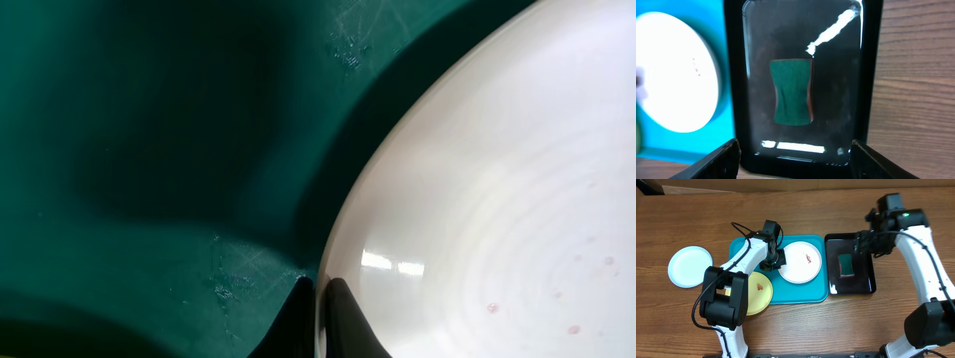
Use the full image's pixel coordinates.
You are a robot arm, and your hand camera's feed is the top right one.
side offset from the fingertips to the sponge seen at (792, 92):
0.4 cm to the left
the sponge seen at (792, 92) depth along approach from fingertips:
15.2 cm
